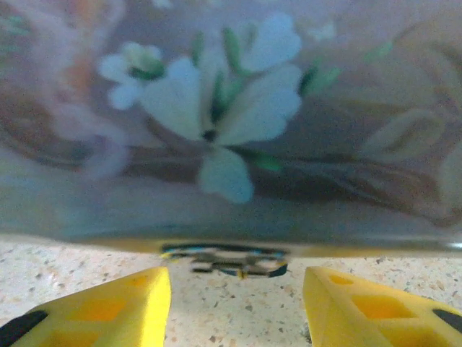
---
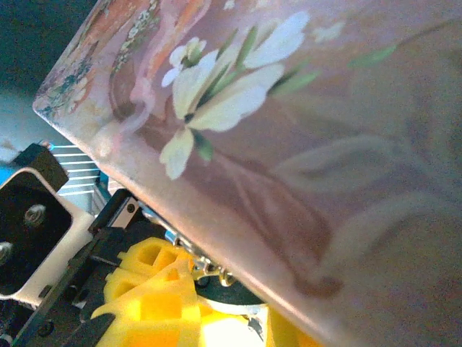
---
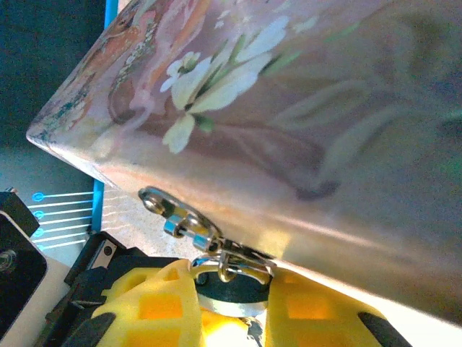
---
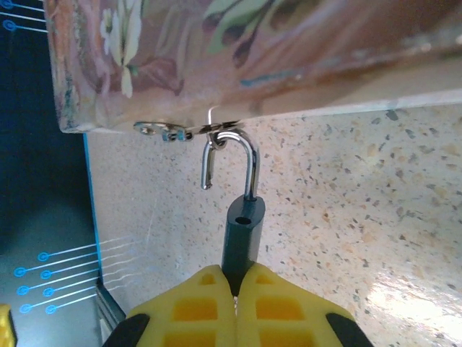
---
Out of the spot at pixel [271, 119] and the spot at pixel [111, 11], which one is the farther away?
spot at pixel [271, 119]
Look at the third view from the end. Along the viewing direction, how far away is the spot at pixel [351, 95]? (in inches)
2.1
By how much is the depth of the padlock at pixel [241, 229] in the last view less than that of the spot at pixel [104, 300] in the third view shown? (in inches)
2.0
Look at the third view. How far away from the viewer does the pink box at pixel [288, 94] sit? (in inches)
2.1
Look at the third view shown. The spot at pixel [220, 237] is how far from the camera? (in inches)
2.6
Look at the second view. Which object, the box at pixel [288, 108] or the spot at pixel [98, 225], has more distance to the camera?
spot at pixel [98, 225]
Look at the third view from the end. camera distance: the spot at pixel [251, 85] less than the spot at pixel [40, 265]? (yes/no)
Yes
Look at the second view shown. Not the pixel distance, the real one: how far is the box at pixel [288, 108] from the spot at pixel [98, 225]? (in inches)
5.8
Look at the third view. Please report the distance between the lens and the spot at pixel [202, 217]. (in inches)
2.5
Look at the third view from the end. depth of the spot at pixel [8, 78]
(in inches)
17.7
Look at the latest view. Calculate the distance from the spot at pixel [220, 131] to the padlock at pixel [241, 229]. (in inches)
1.3
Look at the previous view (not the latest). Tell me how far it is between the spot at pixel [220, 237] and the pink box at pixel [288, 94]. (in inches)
1.4
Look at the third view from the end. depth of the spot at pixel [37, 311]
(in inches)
5.2
